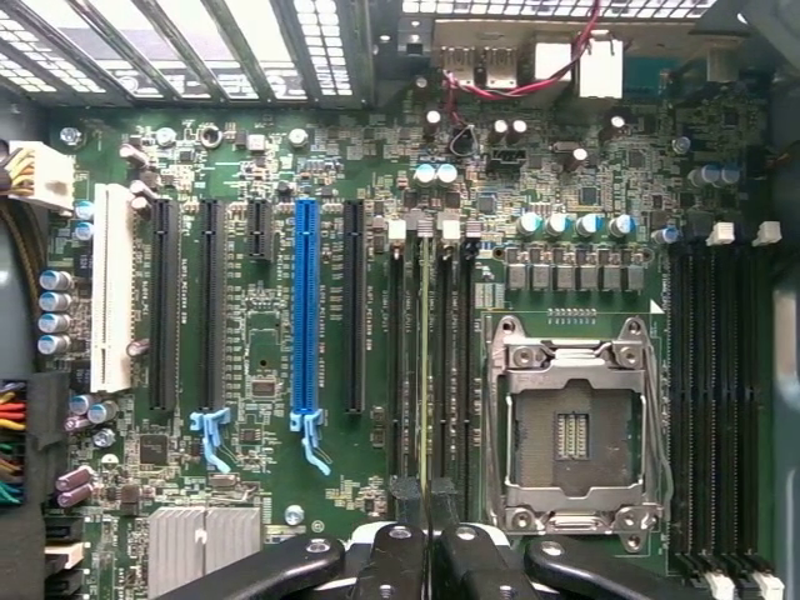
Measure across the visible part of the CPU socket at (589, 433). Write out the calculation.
Physical size ≈ 7.8 cm
Edges: (486, 432), (662, 435)
Apparent size = √((662 − 486)² + (435 − 432)²) = 176 px
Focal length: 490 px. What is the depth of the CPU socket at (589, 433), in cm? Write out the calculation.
Depth = focal length × physical size / apparent size = 490 × 7.8 / 176 = 21.7 cm
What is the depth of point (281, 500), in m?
0.215
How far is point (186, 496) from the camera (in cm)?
21.5
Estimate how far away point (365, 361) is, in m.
0.217
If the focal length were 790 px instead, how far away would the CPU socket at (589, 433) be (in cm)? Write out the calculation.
Depth = focal length × physical size / apparent size = 790 × 7.8 / 176 = 35.0 cm
